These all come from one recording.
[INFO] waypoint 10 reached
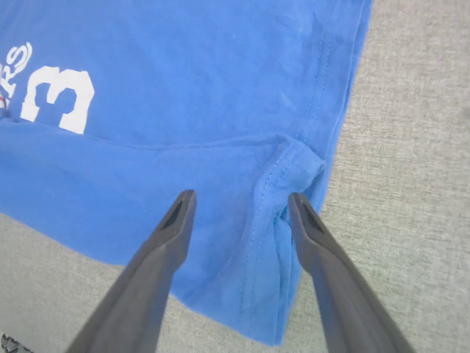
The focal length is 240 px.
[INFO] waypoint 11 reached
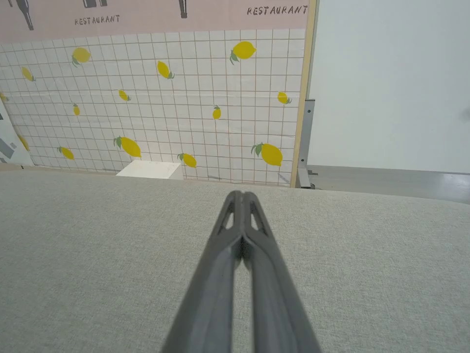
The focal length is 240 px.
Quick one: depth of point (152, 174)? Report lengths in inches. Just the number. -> 37.1
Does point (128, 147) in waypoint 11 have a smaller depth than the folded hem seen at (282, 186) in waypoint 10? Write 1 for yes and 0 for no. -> 0
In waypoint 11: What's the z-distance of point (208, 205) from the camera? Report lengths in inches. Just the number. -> 15.1
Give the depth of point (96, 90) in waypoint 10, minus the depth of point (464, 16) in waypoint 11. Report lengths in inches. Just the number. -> -22.5
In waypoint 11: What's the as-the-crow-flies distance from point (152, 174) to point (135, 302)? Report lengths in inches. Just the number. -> 29.4
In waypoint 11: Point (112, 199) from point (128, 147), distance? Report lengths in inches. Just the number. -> 27.2
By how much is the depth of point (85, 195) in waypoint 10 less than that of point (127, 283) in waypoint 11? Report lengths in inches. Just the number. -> 3.4
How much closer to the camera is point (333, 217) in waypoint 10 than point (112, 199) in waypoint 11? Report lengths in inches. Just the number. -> 11.1
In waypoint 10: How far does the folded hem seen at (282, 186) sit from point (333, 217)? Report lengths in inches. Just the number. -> 1.2
